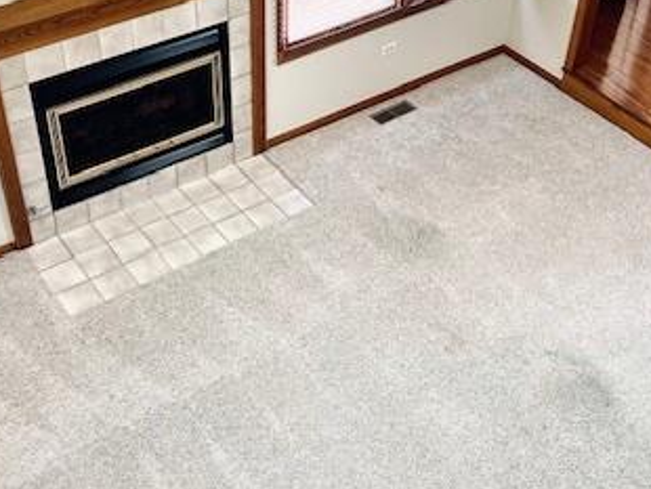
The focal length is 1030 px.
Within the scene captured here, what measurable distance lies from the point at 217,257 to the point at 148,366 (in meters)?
0.83

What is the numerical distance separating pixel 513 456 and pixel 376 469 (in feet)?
2.02

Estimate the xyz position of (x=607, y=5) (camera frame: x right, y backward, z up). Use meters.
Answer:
(2.05, -7.42, 1.74)

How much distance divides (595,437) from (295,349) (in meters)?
1.46

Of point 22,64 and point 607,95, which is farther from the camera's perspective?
point 607,95

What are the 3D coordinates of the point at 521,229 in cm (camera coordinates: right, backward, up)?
(110, -579, 9)

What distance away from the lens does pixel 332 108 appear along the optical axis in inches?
254

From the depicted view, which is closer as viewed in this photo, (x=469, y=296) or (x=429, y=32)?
(x=469, y=296)

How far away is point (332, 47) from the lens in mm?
6117

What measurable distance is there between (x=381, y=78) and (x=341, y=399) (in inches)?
96.4

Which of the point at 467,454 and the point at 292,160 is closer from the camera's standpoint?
the point at 467,454

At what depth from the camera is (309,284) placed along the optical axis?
5.45 meters

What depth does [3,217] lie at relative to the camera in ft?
17.7

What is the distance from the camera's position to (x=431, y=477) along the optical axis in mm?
4596

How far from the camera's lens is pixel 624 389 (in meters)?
4.99

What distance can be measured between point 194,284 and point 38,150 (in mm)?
1062

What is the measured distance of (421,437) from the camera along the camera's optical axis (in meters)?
4.75

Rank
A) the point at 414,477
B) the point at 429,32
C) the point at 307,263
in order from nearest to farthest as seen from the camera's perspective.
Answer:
the point at 414,477 → the point at 307,263 → the point at 429,32

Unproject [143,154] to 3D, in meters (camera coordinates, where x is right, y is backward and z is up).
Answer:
(-1.02, -5.74, 0.51)

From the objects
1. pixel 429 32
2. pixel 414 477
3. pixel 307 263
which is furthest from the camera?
pixel 429 32

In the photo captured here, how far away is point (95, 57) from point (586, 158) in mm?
3019

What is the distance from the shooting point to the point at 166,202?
592 centimetres

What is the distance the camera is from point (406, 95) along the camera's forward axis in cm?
673
